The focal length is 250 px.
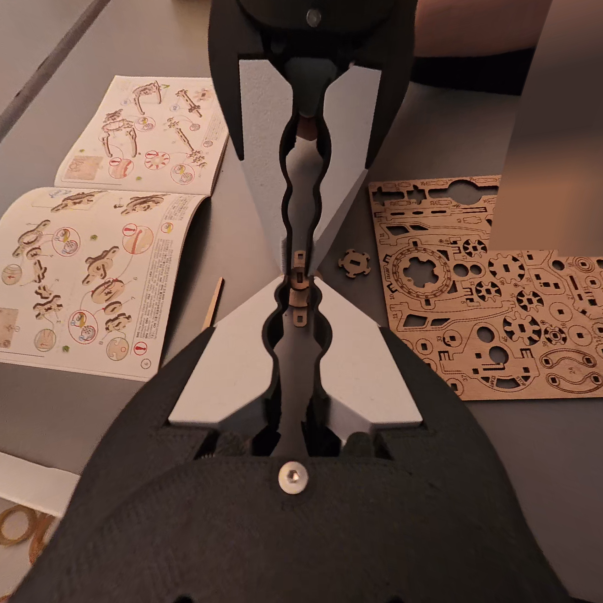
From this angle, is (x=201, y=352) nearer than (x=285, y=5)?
Yes

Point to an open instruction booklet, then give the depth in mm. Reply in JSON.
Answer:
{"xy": [98, 244], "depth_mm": 179}

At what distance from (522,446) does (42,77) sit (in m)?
0.543

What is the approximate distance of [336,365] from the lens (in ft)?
0.260

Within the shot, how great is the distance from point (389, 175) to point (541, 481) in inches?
8.65

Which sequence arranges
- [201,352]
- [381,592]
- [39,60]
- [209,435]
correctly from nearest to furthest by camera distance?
[381,592] < [209,435] < [201,352] < [39,60]

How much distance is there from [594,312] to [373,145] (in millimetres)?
176

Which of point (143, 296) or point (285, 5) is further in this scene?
point (143, 296)

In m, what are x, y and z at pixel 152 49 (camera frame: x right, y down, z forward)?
(-0.171, -0.289, 0.290)

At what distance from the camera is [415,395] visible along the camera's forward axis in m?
0.070

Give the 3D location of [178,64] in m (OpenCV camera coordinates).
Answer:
(-0.135, -0.260, 0.278)

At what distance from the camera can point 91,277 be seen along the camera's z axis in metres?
0.175

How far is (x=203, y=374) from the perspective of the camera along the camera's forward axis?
7.7 centimetres

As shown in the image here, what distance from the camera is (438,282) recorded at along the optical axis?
173 millimetres

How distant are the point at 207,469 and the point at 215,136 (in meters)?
0.269

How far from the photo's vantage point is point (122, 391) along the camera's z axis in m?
0.159

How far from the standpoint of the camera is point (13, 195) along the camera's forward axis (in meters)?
0.221

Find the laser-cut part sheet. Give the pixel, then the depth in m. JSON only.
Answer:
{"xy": [489, 293], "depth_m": 0.169}

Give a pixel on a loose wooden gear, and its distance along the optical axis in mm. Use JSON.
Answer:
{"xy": [354, 262], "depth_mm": 183}

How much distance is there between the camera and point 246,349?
86 millimetres

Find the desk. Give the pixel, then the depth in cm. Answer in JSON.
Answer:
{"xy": [195, 393], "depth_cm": 7.1}
